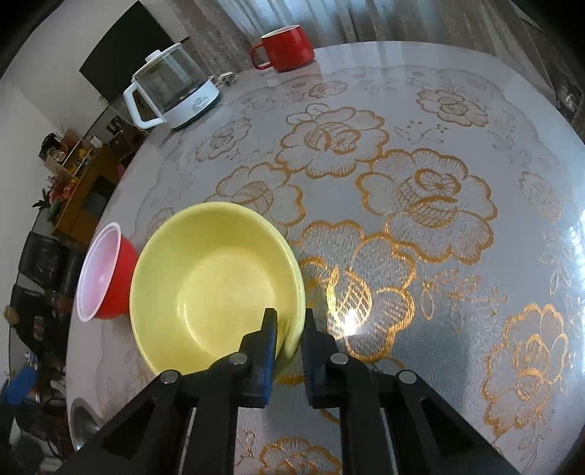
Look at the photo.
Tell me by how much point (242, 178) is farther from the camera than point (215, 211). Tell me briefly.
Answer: Point (242, 178) is 3.3 in farther back.
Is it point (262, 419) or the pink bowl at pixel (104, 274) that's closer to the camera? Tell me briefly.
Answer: It looks like point (262, 419) is nearer.
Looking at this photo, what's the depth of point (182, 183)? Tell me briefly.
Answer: About 10.3 in.
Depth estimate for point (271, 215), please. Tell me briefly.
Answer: Its depth is about 7.1 in.
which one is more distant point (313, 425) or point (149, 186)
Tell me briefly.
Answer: Probably point (149, 186).
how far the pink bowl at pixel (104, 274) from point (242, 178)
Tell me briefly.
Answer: My estimate is 8.5 in.
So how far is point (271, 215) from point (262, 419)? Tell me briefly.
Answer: Somewhere around 6.0 in.
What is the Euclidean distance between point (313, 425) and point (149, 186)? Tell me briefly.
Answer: Best guess: 15.1 in.
